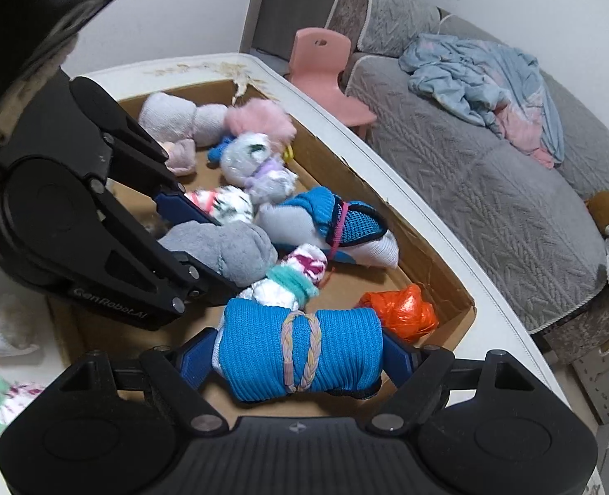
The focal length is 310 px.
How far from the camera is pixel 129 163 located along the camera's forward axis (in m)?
0.14

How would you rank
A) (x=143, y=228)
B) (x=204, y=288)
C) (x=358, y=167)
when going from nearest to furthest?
(x=143, y=228) < (x=204, y=288) < (x=358, y=167)

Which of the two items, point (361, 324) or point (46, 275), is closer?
point (46, 275)

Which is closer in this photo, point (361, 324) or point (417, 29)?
point (361, 324)

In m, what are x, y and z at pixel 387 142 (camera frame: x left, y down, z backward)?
(-0.302, -0.382, -1.039)

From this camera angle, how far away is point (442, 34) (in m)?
1.11

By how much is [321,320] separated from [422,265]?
12.4cm

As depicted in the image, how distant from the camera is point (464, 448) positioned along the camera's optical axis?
0.04 meters

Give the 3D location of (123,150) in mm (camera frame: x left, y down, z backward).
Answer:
(91, -51, -131)

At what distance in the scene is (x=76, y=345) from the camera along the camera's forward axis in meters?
0.13

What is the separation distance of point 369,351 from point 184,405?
7.8 centimetres

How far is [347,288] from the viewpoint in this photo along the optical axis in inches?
8.66

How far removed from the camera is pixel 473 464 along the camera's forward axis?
0.04m

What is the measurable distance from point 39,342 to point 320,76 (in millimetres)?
1140

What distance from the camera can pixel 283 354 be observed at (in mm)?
120

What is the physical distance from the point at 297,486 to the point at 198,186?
0.791ft

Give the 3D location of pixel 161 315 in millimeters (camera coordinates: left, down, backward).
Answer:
(55, 26, -108)

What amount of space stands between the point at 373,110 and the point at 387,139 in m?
0.12

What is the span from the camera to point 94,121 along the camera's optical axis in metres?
0.12

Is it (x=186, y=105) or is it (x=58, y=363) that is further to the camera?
(x=186, y=105)

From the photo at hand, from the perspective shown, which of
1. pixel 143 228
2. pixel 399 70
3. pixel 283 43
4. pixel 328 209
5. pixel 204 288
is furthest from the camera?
pixel 283 43

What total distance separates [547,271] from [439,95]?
650 mm

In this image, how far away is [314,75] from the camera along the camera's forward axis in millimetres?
990
